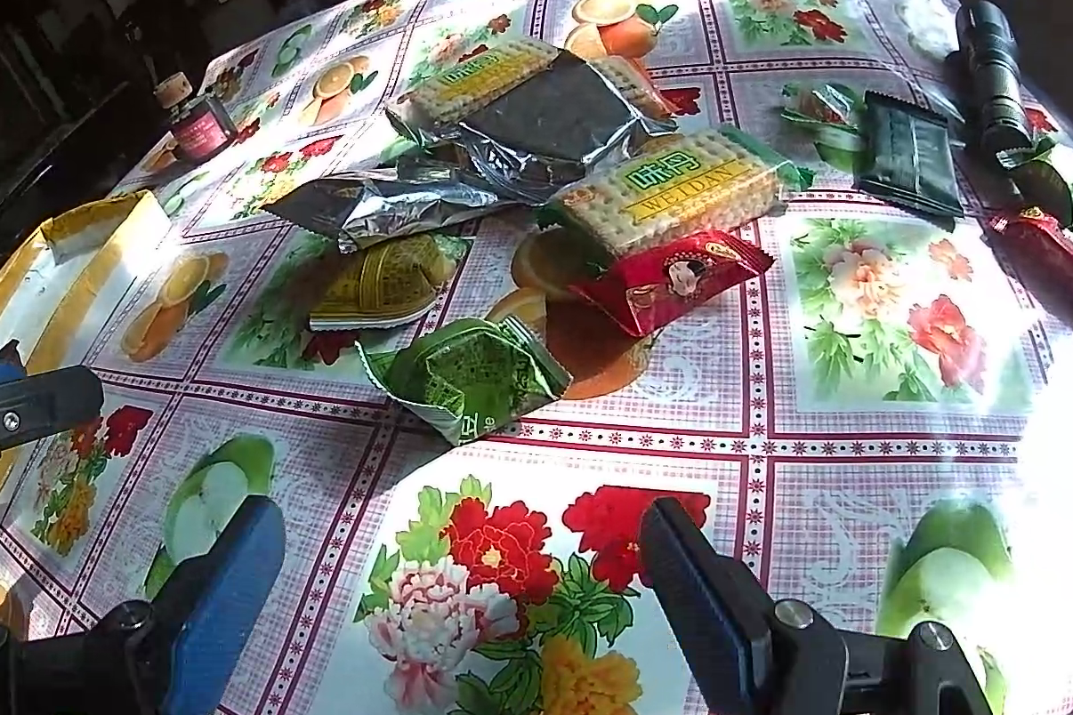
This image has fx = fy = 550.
Query: Not the length, the width: how wide is the green packet at (470, 376)? I need it in cm. Reply in plain English.
Result: Measured across, the green packet at (470, 376) comes to 3.7cm.
Query: What's the depth to the red snack packet at (648, 288)? I need it in cm. Reply in plain English.
Result: From where the picture was taken, the red snack packet at (648, 288) is about 17.0cm away.
Query: How far back from the lens is the green packet at (470, 376)? I need it in cm. Reply in plain English.
Result: Along the camera's viewing axis, the green packet at (470, 376) is 16.7cm out.
Query: Okay, and how long is the green packet at (470, 376)? I need it in cm. Reply in plain English.
Result: End to end, the green packet at (470, 376) spans about 5.2cm.
Query: Determine the distance from the red snack packet at (648, 288) to the green packet at (470, 376). I need it in cm. Reply in plain English.
Result: The 3D distance between the red snack packet at (648, 288) and the green packet at (470, 376) comes to 6.4cm.
